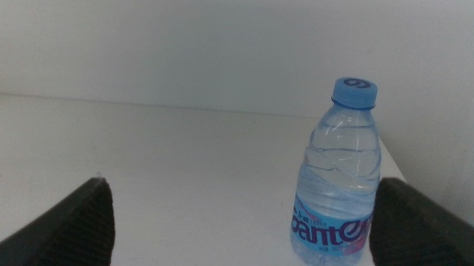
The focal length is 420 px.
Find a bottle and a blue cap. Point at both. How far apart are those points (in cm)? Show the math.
Bottle: pixel (339, 173), depth ~ 32.9 cm
Blue cap: pixel (355, 90), depth ~ 31.2 cm
Gap in the image plane ~ 6.4 cm
Depth gap = 32.9 - 31.2 = 1.7 cm
Distance = sqrt(gap in the image plane**2 + depth gap**2) = sqrt(6.4**2 + 1.7**2) = 6.6 cm
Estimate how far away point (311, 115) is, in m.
0.66
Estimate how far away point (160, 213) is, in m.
0.42
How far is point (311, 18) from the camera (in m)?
0.59
